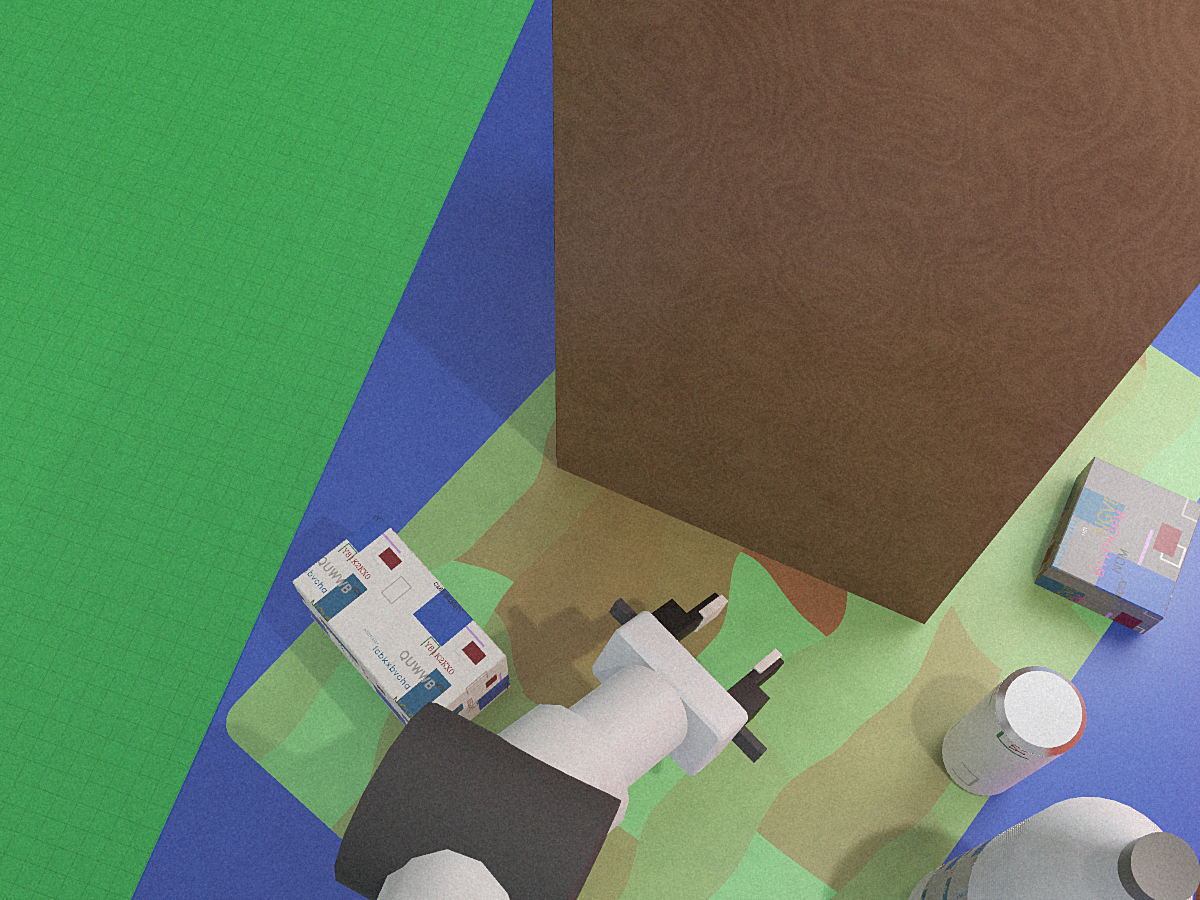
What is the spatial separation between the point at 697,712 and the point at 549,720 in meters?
0.09

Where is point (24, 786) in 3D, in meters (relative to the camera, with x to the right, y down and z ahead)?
(-0.697, 0.408, 1.689)

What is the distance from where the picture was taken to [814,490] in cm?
85.9

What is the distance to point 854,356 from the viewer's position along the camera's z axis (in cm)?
70.5

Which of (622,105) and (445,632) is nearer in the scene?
(622,105)

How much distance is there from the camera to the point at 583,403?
894mm

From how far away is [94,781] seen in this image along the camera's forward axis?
169.3cm

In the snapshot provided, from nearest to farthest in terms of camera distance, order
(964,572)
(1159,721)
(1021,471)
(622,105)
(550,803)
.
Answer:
(622,105)
(550,803)
(1021,471)
(964,572)
(1159,721)

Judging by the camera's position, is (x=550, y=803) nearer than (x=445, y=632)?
Yes

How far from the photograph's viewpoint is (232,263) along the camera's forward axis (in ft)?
6.54

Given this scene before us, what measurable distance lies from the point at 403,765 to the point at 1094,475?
557 mm

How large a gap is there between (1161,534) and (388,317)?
124.3 cm

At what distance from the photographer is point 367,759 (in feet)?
3.02

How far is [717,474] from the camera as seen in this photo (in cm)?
90.0

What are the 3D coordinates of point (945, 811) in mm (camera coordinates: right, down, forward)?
(227, 237, 915)

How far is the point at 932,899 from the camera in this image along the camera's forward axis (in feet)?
2.69

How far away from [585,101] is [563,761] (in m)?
0.32
